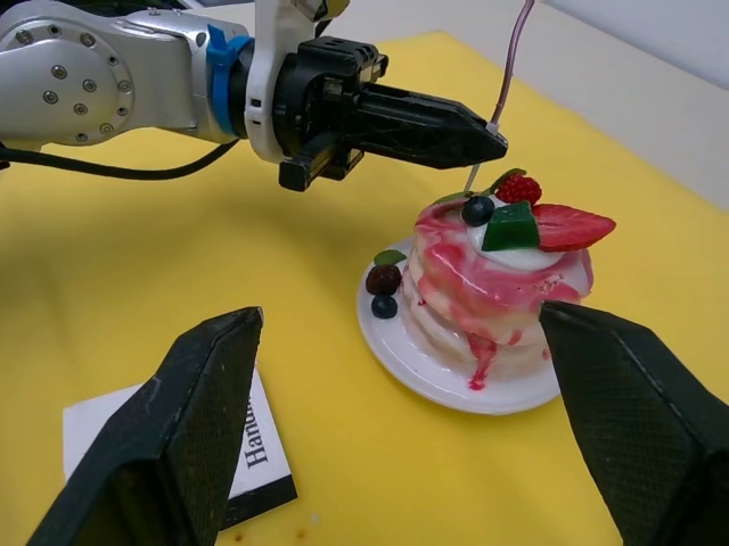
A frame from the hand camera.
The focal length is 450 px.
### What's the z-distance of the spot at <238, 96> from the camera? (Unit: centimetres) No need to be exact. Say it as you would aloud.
Twenty-one centimetres

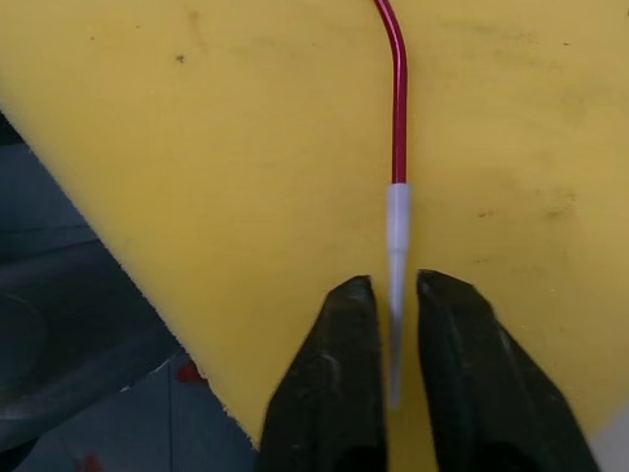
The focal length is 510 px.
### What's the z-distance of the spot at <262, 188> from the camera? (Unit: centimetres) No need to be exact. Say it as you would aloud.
Eleven centimetres

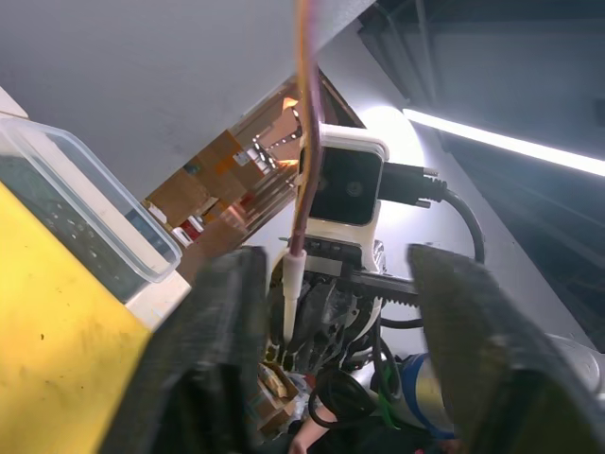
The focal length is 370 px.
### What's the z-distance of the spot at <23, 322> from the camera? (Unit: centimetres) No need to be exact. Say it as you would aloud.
Twenty-two centimetres

